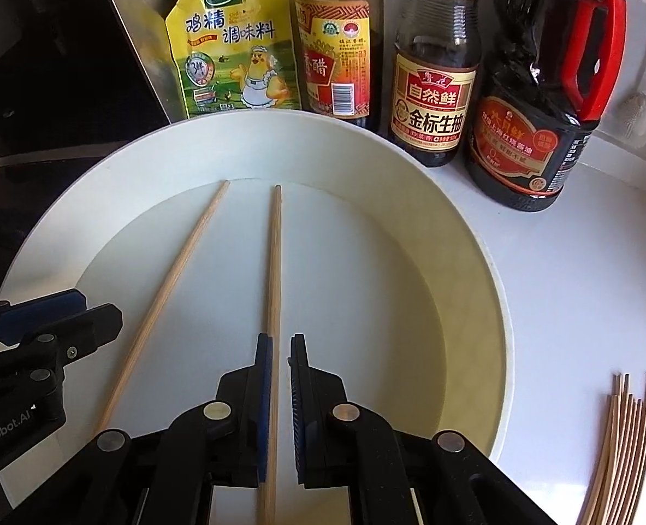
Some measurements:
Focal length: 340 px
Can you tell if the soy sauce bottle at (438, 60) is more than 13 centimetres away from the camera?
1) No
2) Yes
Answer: 2
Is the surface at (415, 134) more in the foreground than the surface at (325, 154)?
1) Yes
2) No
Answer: 2
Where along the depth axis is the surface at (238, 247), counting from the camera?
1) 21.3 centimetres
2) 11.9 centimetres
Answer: 1
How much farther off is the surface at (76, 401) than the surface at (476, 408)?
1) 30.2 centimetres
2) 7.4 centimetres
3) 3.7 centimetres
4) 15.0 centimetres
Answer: 3
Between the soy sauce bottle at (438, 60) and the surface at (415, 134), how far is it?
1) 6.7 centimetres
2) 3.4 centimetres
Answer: 1
